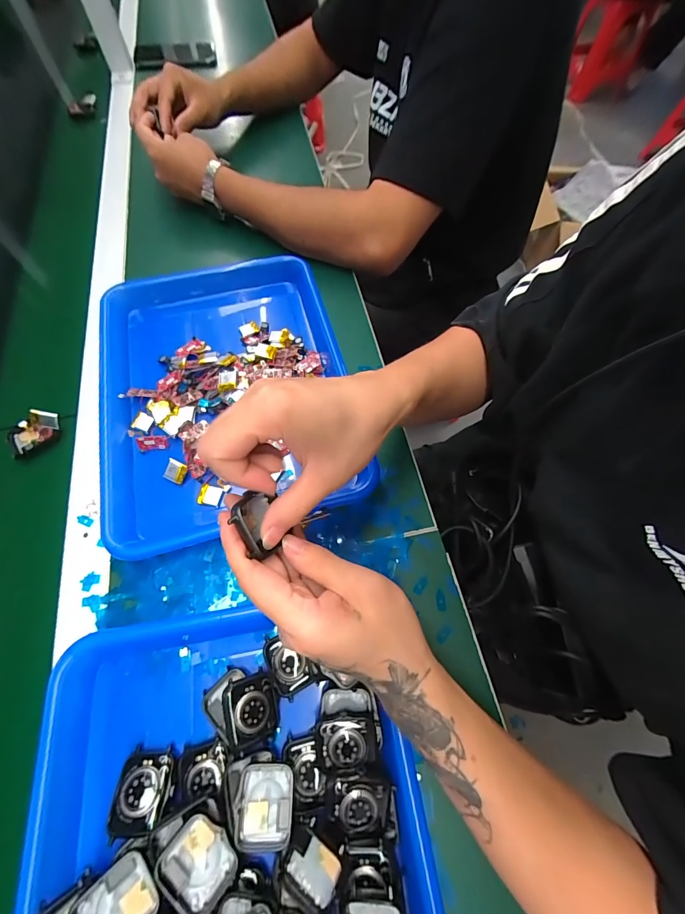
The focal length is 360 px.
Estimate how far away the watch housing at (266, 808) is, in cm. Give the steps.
Opposite edges: (263, 763), (263, 853)
Actual span ≈ 6.1 cm
Apparent span = 853 − 763 = 90 px
Distance = focal length × actual span / apparent span = 360 × 6.1 / 90 = 24.4 cm
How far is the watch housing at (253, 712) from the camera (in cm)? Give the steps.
Opposite edges: (246, 674), (246, 752)
Actual span ≈ 5.7 cm
Apparent span = 752 − 674 = 78 px
Distance = focal length × actual span / apparent span = 360 × 5.7 / 78 = 26.3 cm
